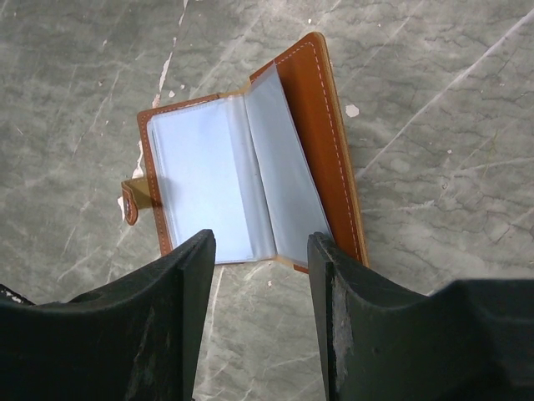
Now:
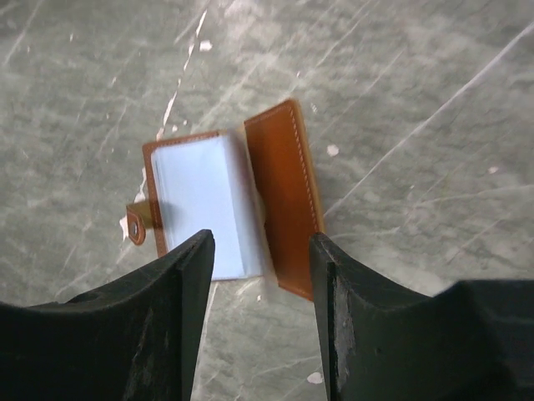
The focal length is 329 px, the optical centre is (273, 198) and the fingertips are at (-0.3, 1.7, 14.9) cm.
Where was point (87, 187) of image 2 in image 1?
[83, 164]
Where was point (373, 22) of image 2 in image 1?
out of view
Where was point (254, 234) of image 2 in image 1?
[263, 212]
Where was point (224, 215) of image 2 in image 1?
[228, 191]
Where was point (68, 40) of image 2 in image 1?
[54, 1]
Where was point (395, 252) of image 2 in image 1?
[429, 231]
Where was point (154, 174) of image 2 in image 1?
[151, 146]
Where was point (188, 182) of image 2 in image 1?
[188, 154]
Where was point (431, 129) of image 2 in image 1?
[475, 79]
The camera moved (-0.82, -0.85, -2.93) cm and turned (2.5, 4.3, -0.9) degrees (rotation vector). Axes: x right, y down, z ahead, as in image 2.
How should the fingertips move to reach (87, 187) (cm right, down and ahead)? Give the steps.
Match in image 1: (83, 164)
Lens distortion: small
Without the rotation = (83, 164) rotated by (-2.5, -4.3, 0.9) degrees = (50, 174)
Disparity in x = 50 − 87 = -37 px
Pixels from centre = 50 − 273 = -223 px
Depth = (focal length × move right − pixels from centre × move ahead) / disparity = (329 × (-0.82) − (-223) × (-2.93)) / (-37) = (-269.78 − 653.39) / (-37) = -923.17 / (-37) = 25.0 cm
Right of the camera = (x − centre x) × depth / focal length = (87 − 273) × 25.0 / 329 = -14.1 cm
Down from the camera = (y − centre y) × depth / focal length = (187 − 198) × 25.0 / 329 = -0.8 cm
From the fingertips = (right, down, depth) − fingertips = (-14.1, -0.8, 25.0) − (-0.3, 1.7, 14.9) = (-13.8, -2.5, 10.1) cm
Would the fingertips close on that exact spot? no
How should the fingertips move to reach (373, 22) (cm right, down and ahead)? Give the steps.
Match in image 1: out of view, so can't triangulate
Depth by eye ≈ 20.3 cm
Right of the camera = (x − centre x) × depth / focal length = (373 − 273) × 20.3 / 329 = 6.2 cm
Down from the camera = (y − centre y) × depth / focal length = (22 − 198) × 20.3 / 329 = -10.9 cm
From the fingertips = (right, down, depth) − fingertips = (6.2, -10.9, 20.3) − (-0.3, 1.7, 14.9) = (6.5, -12.6, 5.4) cm
Would the fingertips close on that exact spot? no
